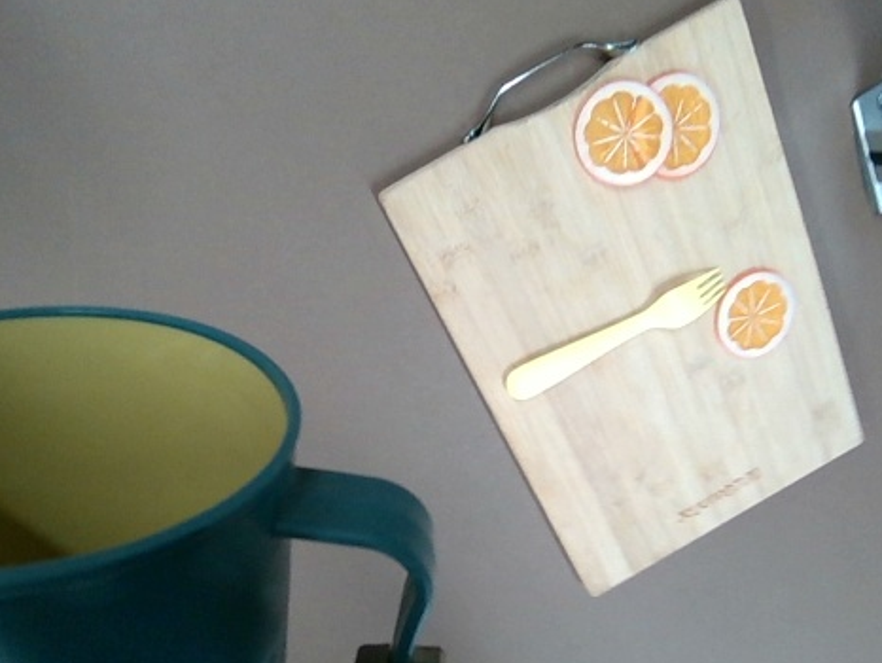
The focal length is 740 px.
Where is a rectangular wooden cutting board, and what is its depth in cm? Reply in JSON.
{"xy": [672, 432], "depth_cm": 51.5}
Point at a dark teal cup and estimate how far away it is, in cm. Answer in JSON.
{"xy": [70, 493], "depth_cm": 18.5}
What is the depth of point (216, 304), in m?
0.437
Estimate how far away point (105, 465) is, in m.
0.181
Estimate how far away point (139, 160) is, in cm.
40.1
